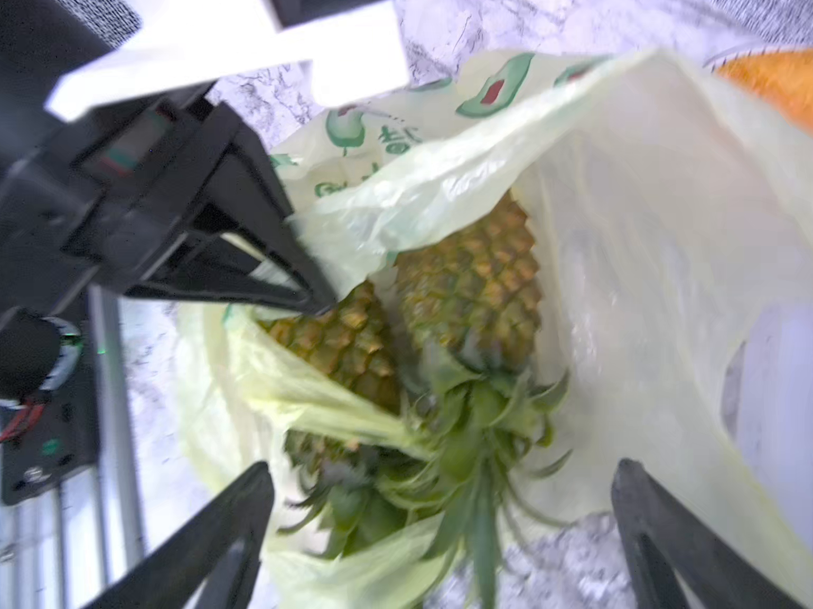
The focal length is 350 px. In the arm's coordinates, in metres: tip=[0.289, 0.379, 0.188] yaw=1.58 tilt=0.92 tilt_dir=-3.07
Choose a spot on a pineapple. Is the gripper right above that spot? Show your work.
Pineapple: at (342, 339)
Spot straight below the gripper: (465, 474)
Error right in the image ≈ -0.067 m
Error up in the image ≈ 0.065 m
Image right, in the arm's axes = (cos(yaw), sin(yaw)) = (cos(1.58), sin(1.58)) = (-0.009, 1.000)
Image up, in the arm's axes = (-sin(yaw), cos(yaw)) = (-1.000, -0.009)
Move = error right × image right + error up × image up = -0.067 × (-0.009, 1.000) + 0.065 × (-1.000, -0.009) = (-0.064, -0.068) m
Goal = tip + move = (0.289, 0.379) + (-0.064, -0.068) = (0.225, 0.311) m
Distance to move = √((-0.064)² + (-0.068)²) = 0.093 m
Lined up (within 0.02 m)? 0.093 ≥ 0.02, so no
